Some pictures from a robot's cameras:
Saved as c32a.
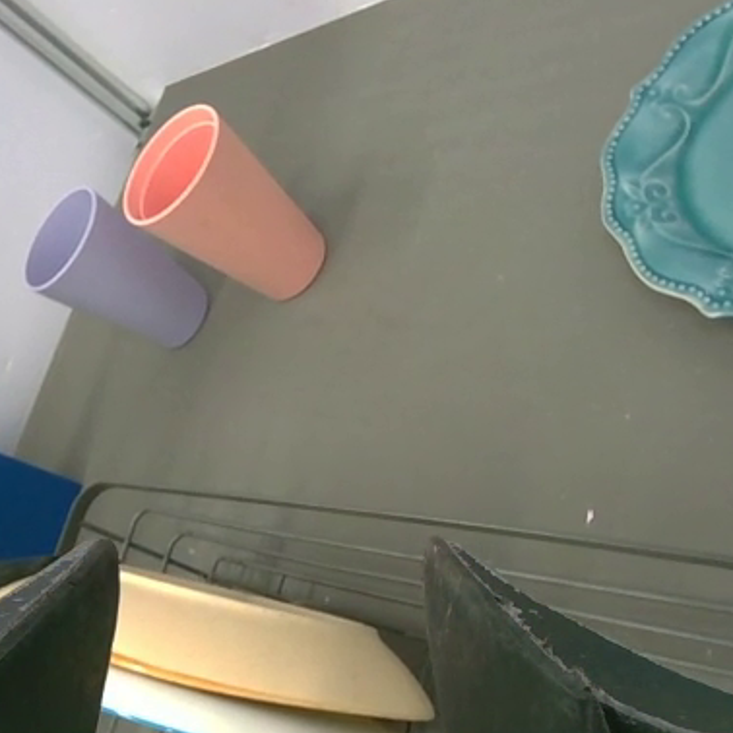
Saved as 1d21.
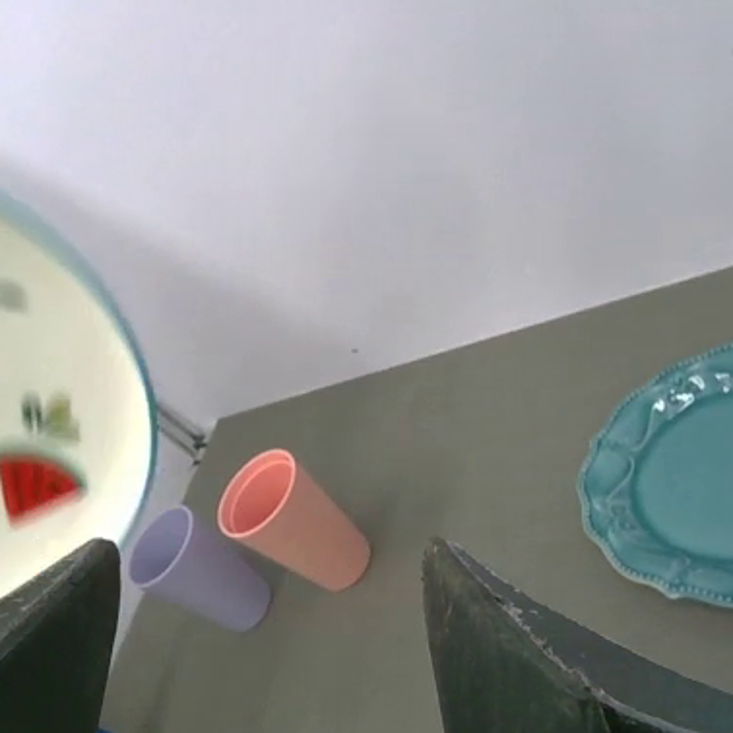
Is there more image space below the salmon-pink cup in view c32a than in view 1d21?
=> yes
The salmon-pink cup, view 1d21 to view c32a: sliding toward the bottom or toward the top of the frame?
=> toward the top
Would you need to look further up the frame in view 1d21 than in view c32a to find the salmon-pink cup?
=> no
